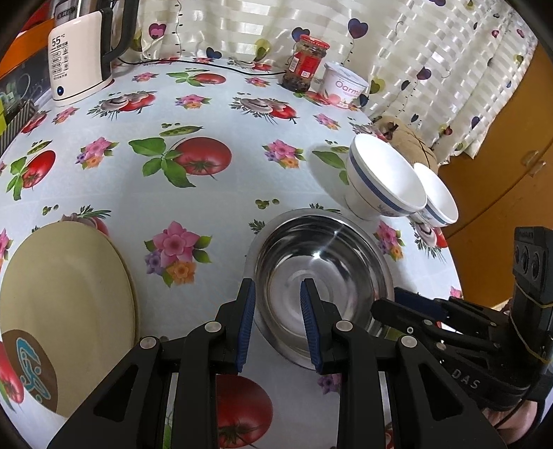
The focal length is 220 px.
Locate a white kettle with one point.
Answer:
[79,61]

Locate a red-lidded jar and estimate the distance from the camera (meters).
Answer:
[305,65], 0.356 meters

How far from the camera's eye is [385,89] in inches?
20.71

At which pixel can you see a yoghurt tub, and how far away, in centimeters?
(343, 86), 39.3 centimeters

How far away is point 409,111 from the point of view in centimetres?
66.1

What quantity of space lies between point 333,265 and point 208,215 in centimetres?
12.4

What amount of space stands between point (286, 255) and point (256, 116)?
233mm

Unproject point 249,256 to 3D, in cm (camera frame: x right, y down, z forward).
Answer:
(-1.8, 2.1, 14.2)

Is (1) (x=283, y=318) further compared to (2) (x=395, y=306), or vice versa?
(1) (x=283, y=318)

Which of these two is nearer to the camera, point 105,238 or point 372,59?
point 105,238

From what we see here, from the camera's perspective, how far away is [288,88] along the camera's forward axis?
40.9cm

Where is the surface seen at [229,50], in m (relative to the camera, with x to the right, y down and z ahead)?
(-0.116, -0.434, 0.399)

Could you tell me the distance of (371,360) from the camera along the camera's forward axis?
5.6 centimetres

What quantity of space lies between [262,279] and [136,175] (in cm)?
16.7

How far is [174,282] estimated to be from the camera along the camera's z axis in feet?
0.496

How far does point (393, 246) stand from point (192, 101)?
14.18 inches

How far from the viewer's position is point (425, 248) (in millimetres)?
275

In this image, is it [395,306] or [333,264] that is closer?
[395,306]

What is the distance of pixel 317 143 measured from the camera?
315mm

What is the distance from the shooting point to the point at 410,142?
57.0 cm

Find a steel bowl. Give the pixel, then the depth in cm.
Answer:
(326, 261), 19.4 cm
